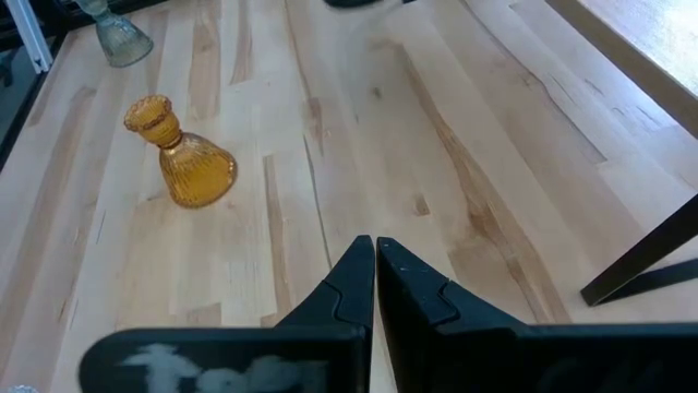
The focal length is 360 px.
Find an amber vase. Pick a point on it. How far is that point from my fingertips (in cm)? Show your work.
Where the fingertips would meet: pixel (381, 257), depth: about 10.9 cm
Amber vase: pixel (197, 165), depth: about 31.3 cm
Forward = object depth - fingertip depth = 31.3 - 10.9 = 20.4 cm
Right of the fingertips: about -14.2 cm
Down from the fingertips: about -4.6 cm
Straight-line distance = sqrt(forward^2 + right^2 + down^2) = sqrt(20.4^2 + (-14.2)^2 + (-4.6)^2) = 25.3 cm
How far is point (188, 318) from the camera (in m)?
0.270
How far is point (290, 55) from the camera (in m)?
0.435
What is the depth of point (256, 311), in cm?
26.3
